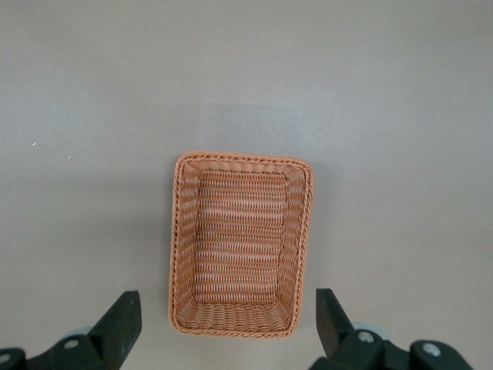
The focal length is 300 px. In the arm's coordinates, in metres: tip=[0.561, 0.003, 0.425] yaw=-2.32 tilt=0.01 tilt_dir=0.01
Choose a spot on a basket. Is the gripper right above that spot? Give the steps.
Basket: pixel (242, 207)
Going straight down, the gripper lands at: (242, 193)
Offset right in the picture ≈ -0.001 m
Offset up in the picture ≈ -0.027 m
Picture right, in the arm's axes = (cos(yaw), sin(yaw)) = (cos(-2.32), sin(-2.32)) = (-0.681, -0.732)
Picture up, in the arm's axes = (-sin(yaw), cos(yaw)) = (0.732, -0.681)
Move = offset right × picture right + offset up × picture up = -0.001 × (-0.681, -0.732) + (-0.027) × (0.732, -0.681) = (-0.019, 0.019) m
Goal = tip + move = (0.561, 0.003) + (-0.019, 0.019) = (0.542, 0.022) m
Distance to move = √((-0.019)² + 0.019²) = 0.027 m
Lined up (within 0.02 m)? 0.027 ≥ 0.02, so no
